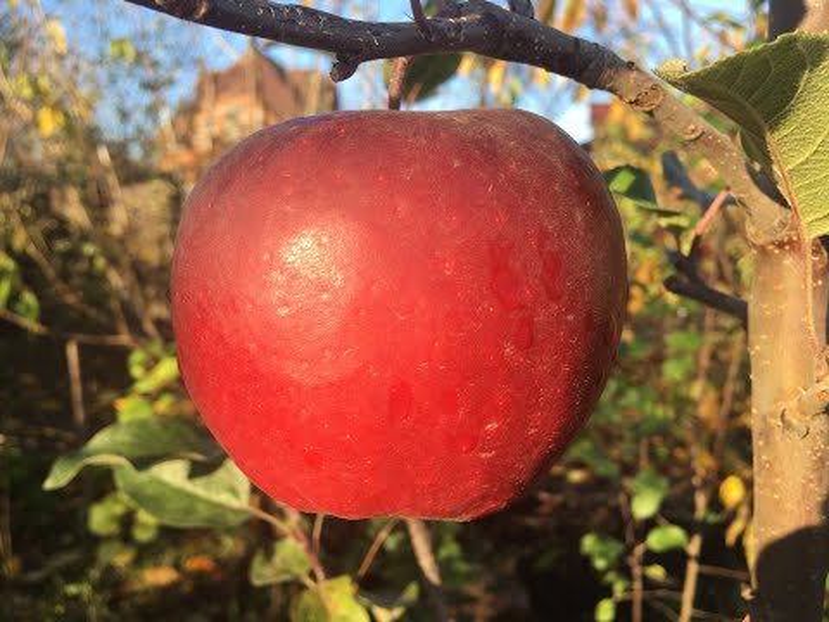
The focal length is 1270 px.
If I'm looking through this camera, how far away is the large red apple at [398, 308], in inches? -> I'd estimate 10.1 in.
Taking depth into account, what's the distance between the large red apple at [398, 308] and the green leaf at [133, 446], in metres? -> Around 0.140 m.
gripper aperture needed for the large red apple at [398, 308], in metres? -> Around 0.084 m across.
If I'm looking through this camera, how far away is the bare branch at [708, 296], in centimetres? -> 31.9 cm from the camera.
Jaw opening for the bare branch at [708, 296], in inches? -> The bare branch at [708, 296]: about 0.2 in.
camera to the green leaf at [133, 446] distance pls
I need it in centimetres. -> I'd estimate 36.4 cm.
